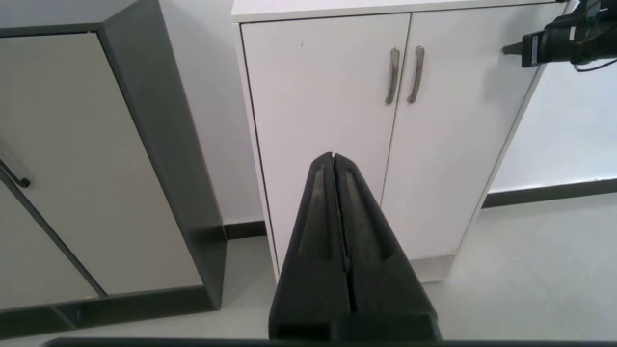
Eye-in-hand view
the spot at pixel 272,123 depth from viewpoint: 0.50 meters.
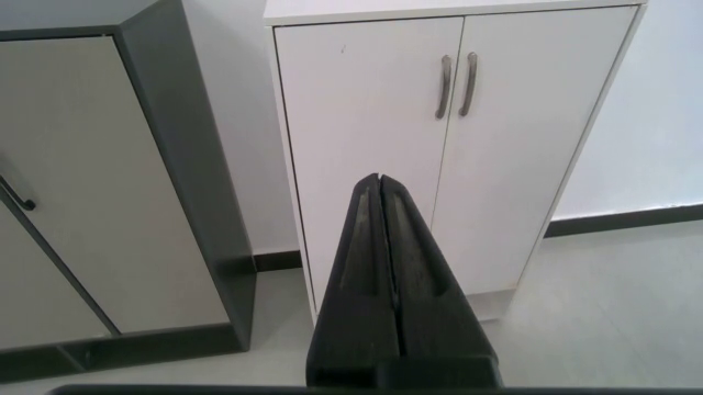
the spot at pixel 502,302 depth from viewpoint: 0.83 meters.
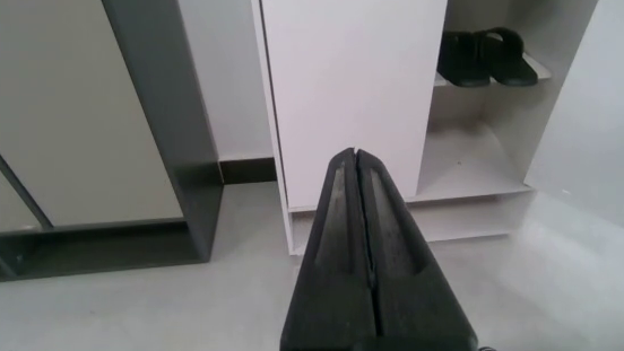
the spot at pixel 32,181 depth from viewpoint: 0.57 meters.
